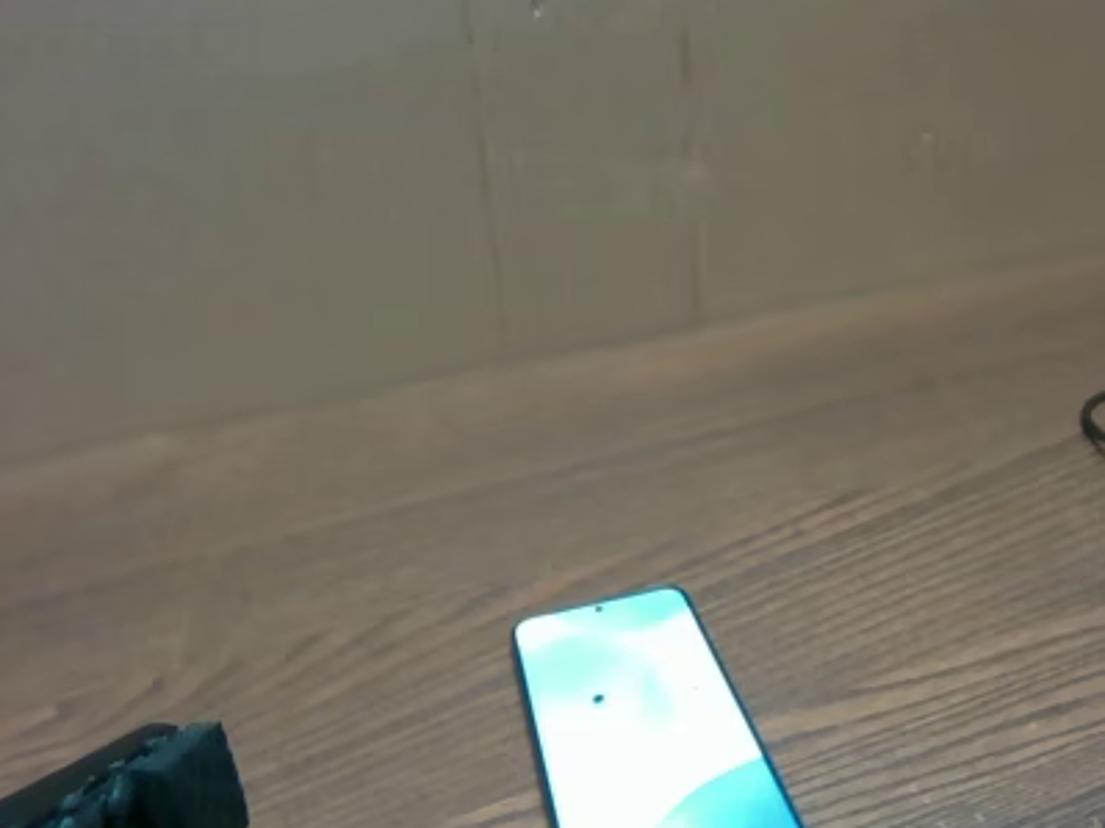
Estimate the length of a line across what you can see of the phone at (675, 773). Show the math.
Physical size ≈ 7.4 cm
Edge pixels: (549, 800), (766, 754)
Size in the image = √((766 - 549)² + (800 - 754)²) = 222 px
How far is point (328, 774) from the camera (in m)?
0.320
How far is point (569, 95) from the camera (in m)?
0.579
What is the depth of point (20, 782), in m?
0.324
